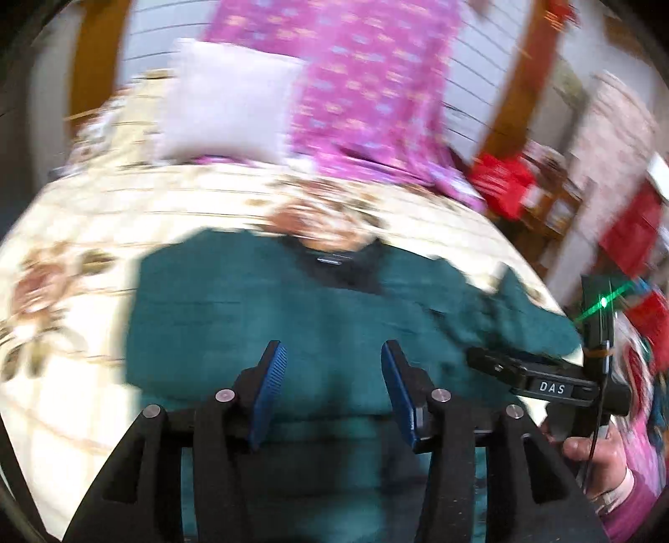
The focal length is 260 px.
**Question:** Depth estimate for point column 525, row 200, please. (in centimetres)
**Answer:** 99.2 cm

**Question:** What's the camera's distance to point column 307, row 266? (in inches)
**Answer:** 13.2 in

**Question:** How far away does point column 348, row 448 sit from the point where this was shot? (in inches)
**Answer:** 7.3 in

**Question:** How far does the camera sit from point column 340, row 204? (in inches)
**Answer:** 21.6 in

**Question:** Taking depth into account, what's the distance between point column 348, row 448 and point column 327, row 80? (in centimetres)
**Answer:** 97.5 cm

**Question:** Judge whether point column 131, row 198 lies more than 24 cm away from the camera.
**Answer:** yes

